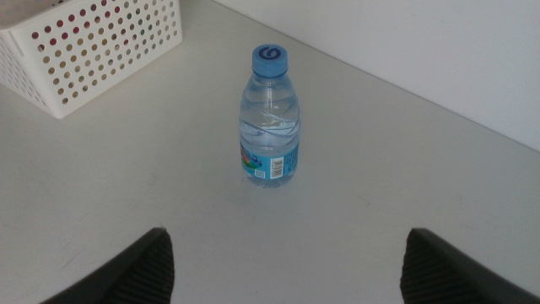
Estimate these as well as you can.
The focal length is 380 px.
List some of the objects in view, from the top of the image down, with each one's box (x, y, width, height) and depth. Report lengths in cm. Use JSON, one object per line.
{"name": "white plastic basket", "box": [0, 0, 182, 118], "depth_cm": 45.6}
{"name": "clear plastic water bottle", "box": [240, 45, 60, 142], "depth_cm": 36.2}

